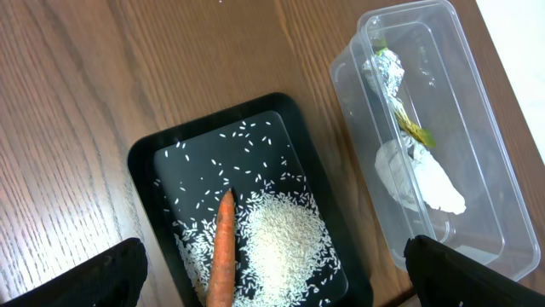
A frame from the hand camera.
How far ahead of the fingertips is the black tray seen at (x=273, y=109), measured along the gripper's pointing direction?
25cm
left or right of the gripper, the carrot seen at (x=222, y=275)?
Left
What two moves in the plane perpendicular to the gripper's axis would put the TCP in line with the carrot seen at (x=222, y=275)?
Left 5cm and down 17cm
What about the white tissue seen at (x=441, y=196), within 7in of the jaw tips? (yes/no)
No
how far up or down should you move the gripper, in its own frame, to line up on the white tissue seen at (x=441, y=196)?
Down 13cm
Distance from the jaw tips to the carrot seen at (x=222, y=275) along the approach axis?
13cm
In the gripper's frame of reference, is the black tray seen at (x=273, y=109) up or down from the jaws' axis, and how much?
Down 3cm
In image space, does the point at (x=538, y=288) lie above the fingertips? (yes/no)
No
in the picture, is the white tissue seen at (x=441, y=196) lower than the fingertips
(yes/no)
No
